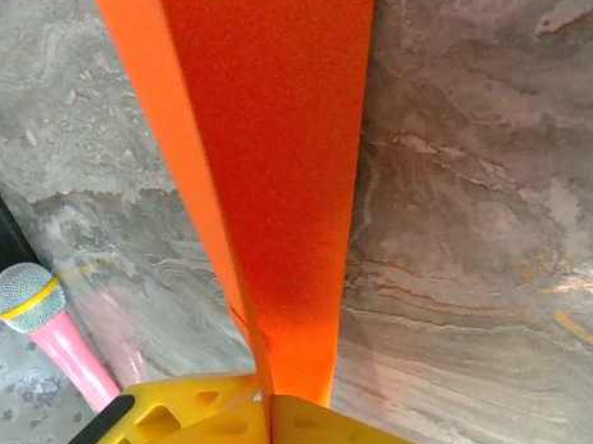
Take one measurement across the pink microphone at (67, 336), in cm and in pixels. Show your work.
Actual size: about 13.4 cm
Edge pixels: (2, 273), (115, 382)
Size in pixels = sqrt((115 - 2)^2 + (382 - 273)^2) = 157 px
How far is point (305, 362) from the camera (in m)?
0.161
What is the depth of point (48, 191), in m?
0.323
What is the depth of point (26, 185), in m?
0.349
